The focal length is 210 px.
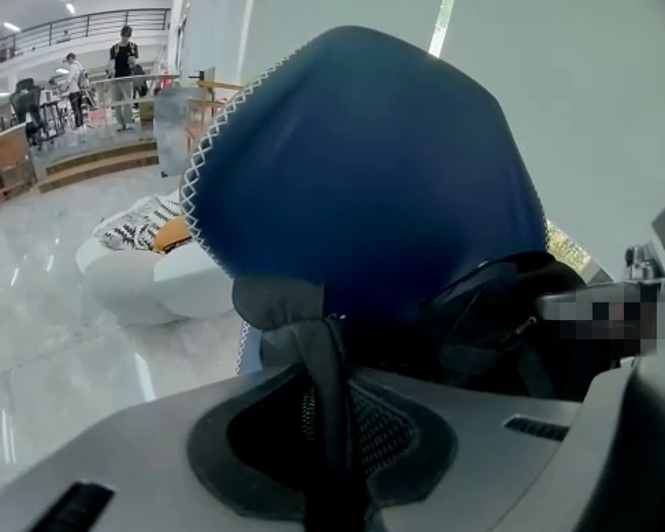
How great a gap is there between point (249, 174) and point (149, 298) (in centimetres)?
49.4

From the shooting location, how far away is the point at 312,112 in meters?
0.151

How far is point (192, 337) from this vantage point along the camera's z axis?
609 millimetres

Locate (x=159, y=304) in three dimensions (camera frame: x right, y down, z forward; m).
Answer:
(-0.447, 0.103, 0.426)

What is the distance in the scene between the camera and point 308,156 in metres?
0.163

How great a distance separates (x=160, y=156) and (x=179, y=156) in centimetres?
18.0

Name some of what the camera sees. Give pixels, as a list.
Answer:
- dark strap [316, 368]

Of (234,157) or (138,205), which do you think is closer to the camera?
(234,157)

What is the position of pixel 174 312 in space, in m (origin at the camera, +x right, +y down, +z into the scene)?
(-0.449, 0.137, 0.486)

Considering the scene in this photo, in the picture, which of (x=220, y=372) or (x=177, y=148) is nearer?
(x=220, y=372)

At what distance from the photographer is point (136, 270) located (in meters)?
0.389

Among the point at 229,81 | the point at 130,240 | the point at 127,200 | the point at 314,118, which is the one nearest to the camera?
the point at 314,118

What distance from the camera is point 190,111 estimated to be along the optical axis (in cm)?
123.0

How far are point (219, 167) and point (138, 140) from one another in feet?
10.199

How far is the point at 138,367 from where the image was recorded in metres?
0.482

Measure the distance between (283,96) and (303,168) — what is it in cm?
6.4

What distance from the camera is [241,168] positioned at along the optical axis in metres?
0.143

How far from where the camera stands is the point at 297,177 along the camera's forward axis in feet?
0.549
